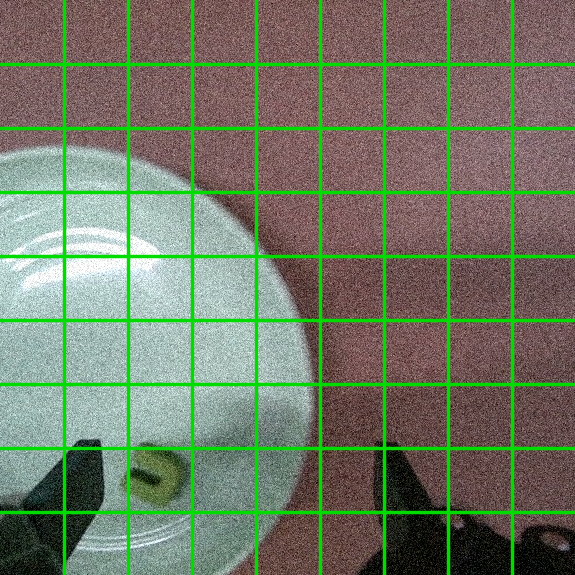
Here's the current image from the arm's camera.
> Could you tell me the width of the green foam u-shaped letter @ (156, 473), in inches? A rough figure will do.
1 inch.
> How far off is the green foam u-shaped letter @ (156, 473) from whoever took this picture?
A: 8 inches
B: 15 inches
A
